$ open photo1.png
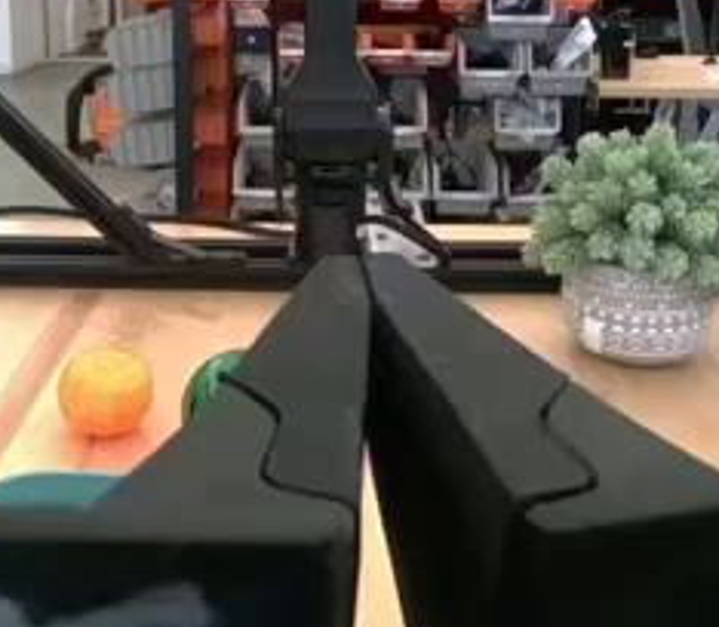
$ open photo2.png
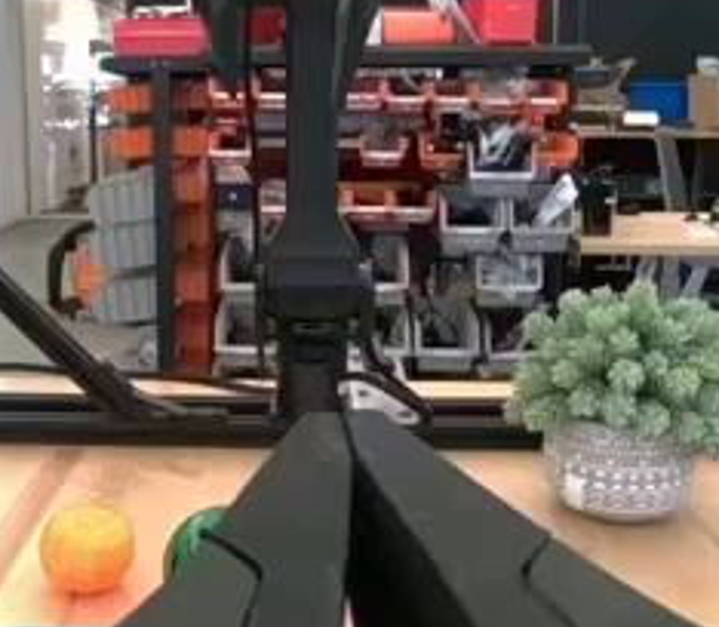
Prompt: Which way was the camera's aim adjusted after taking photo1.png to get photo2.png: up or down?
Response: Up.

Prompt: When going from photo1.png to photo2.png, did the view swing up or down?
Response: Up.

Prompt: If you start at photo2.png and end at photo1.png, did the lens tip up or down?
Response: Down.

